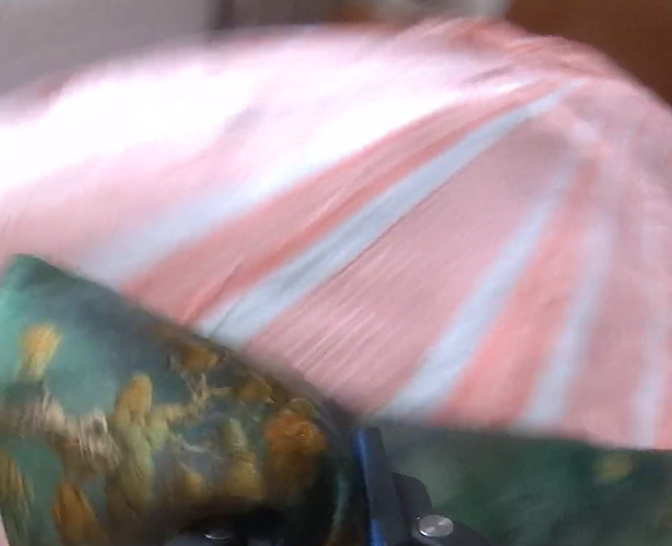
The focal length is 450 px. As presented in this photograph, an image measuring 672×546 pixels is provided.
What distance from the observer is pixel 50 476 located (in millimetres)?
84

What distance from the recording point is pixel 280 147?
0.431 metres

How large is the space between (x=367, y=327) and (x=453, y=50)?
3.598 ft

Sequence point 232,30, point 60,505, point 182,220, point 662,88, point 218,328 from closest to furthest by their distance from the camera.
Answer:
1. point 60,505
2. point 218,328
3. point 182,220
4. point 662,88
5. point 232,30

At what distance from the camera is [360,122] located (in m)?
0.516

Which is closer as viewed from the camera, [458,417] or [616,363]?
[458,417]

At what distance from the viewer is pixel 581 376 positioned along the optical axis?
12.83 inches

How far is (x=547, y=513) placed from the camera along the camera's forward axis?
0.725ft

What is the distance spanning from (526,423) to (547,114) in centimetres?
80.8

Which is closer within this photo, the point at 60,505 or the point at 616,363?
the point at 60,505

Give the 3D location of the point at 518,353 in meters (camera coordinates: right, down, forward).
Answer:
(0.142, 0.059, 0.322)

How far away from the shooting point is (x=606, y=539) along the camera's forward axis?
0.208 metres

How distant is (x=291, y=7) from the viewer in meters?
1.723

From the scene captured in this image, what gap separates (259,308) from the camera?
280 mm

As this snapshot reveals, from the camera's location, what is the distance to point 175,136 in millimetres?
410

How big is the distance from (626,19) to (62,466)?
1.905 meters

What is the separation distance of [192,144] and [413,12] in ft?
5.567

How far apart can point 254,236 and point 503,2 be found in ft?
5.748

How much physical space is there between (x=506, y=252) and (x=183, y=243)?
293 millimetres

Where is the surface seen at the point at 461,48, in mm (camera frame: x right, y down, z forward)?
(376, -687, 1189)

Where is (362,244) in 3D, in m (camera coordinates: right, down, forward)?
(0.021, -0.022, 0.353)

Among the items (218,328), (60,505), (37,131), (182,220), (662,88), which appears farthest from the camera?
(662,88)

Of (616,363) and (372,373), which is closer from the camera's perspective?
(372,373)
